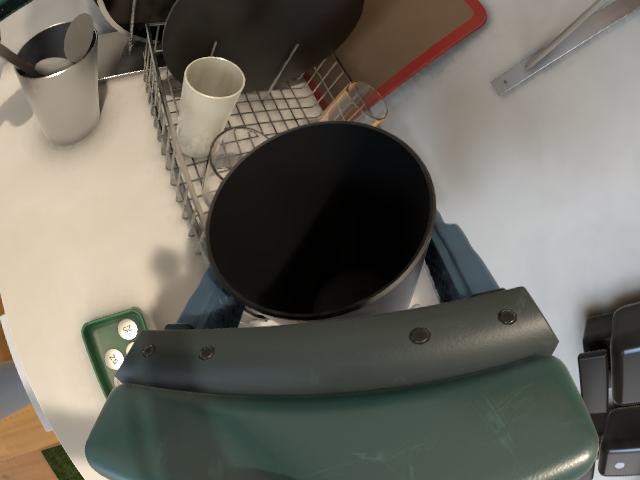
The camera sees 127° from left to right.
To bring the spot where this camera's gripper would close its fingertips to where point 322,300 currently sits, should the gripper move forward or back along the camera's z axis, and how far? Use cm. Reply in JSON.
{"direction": "forward", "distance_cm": 8.8}

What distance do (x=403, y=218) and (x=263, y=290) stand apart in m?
0.079

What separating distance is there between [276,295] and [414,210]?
88mm

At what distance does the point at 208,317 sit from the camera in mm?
97

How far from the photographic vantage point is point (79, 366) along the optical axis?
219 millimetres

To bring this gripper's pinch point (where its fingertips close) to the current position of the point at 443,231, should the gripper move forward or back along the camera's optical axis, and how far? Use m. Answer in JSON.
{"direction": "back", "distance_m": 0.044}

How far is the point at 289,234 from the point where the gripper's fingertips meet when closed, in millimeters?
33

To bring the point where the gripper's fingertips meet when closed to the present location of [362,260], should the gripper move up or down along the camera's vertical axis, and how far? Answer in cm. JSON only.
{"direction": "down", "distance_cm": 2.2}

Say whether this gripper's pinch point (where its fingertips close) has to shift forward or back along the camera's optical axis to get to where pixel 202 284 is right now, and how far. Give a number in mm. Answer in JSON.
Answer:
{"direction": "back", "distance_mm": 37}

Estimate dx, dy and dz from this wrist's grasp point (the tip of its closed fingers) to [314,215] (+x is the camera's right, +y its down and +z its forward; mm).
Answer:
(-10, -10, 23)

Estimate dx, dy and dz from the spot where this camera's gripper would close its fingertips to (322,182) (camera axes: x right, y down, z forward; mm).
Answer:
(-6, -26, 1)

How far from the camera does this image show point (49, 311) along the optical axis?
21.6 centimetres

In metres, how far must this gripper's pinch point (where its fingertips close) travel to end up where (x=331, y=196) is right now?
0.023

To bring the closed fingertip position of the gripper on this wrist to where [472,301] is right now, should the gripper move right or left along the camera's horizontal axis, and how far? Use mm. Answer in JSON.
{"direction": "right", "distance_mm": 29}

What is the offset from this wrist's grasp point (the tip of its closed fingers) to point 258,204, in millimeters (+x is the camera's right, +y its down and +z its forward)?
(-37, -13, -12)

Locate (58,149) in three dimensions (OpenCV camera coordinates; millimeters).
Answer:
(-348, -120, 259)

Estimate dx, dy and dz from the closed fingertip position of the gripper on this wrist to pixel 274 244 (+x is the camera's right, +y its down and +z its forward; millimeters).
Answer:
(-33, 8, 11)

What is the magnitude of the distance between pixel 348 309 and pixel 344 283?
0.544 feet

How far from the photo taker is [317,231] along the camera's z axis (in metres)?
0.190

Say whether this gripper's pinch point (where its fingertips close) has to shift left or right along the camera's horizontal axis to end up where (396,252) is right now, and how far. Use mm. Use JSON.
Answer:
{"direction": "right", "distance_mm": 43}
